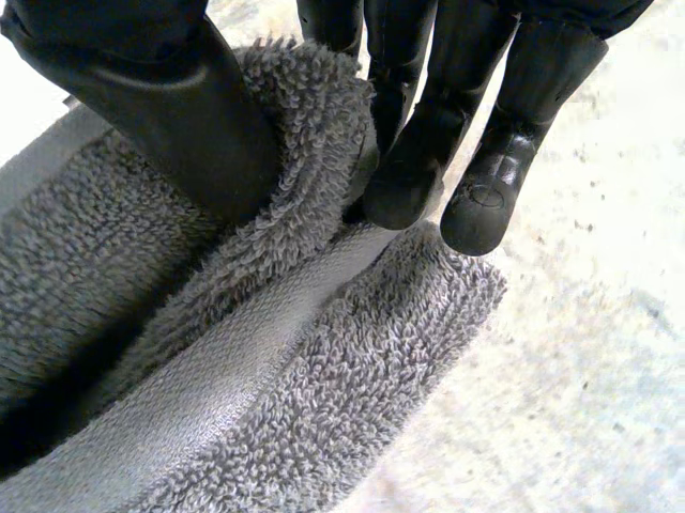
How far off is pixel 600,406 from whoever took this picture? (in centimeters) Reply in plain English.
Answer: It's 51 cm away.
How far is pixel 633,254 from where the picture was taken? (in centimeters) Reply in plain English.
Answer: Estimated at 53 cm.
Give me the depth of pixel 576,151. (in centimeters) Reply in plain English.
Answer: Depth: 56 cm.
